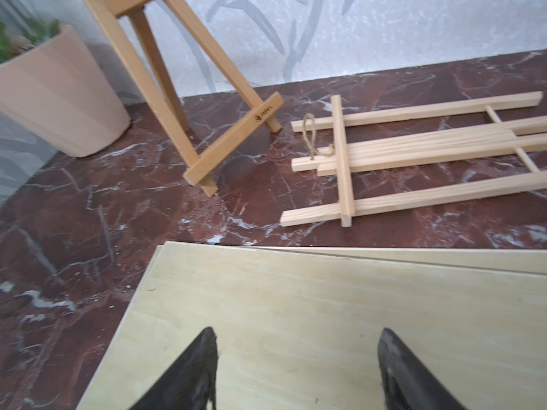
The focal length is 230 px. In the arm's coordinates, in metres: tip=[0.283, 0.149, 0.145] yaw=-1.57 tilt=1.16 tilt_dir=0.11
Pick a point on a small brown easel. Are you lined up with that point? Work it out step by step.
Small brown easel: pixel (108, 15)
Spot straight below the gripper: (333, 373)
Offset right in the image ~ -0.199 m
Offset up in the image ~ 0.299 m
Image right, in the arm's axes = (cos(yaw), sin(yaw)) = (cos(-1.57), sin(-1.57)) = (0.001, -1.000)
Image up, in the arm's axes = (-sin(yaw), cos(yaw)) = (1.000, 0.001)
Move = offset right * image right + offset up * image up = -0.199 * (0.001, -1.000) + 0.299 * (1.000, 0.001) = (0.299, 0.199) m
Goal = tip + move = (0.283, 0.149) + (0.299, 0.199) = (0.582, 0.348) m
Length of the move = sqrt(0.299**2 + 0.199**2) = 0.359 m
Lined up (within 0.02 m)? 0.359 >= 0.02, so no
